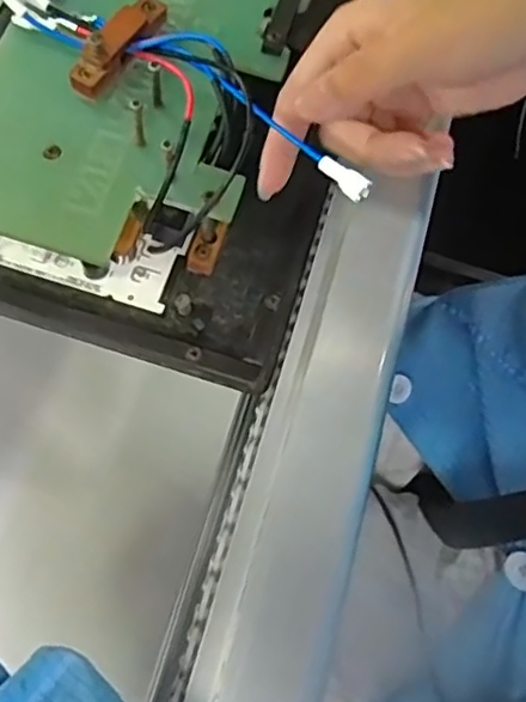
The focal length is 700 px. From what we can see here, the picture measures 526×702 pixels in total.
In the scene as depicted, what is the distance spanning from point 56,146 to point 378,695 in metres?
0.346

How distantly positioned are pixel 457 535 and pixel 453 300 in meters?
0.213

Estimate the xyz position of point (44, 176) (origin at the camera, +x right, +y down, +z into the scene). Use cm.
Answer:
(-9.4, -7.5, 29.2)

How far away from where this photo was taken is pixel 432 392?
0.492 metres

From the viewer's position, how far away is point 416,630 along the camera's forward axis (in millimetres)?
426

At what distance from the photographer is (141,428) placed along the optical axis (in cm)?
39.2

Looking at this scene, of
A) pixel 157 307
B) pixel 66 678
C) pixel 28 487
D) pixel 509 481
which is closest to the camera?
pixel 66 678

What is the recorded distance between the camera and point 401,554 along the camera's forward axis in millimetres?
447

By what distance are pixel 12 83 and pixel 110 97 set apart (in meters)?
0.045

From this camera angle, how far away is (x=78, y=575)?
0.364 meters

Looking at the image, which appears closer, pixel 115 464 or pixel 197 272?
pixel 197 272

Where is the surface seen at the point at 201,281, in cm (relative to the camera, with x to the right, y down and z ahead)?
(-2.9, -3.3, 32.8)

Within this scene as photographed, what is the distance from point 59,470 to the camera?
0.388 m

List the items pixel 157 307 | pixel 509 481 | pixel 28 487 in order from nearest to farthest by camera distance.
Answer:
pixel 157 307, pixel 28 487, pixel 509 481

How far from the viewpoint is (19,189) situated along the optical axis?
0.288 metres

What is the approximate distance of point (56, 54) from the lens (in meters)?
0.312

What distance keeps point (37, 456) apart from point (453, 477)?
0.828ft

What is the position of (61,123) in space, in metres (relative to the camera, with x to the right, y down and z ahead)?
(-0.090, -0.102, 0.302)

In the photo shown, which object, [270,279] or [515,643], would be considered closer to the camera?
[270,279]

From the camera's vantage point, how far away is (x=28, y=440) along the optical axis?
15.47 inches

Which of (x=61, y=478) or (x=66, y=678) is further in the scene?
(x=61, y=478)

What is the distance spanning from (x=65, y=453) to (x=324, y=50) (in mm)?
251

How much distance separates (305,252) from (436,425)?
19.2cm
